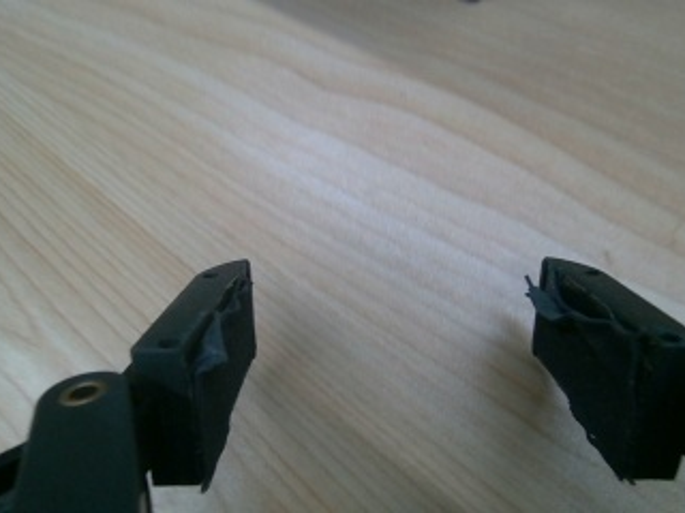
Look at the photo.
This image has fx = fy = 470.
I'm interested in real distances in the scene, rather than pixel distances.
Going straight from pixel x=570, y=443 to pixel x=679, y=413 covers 6.0 cm.
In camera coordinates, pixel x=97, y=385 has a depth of 6.6 cm.
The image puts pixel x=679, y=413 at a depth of 6.6 cm.
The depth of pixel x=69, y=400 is 6.3 cm.
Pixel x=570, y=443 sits 11.9 cm from the camera.
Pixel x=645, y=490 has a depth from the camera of 9.3 cm.
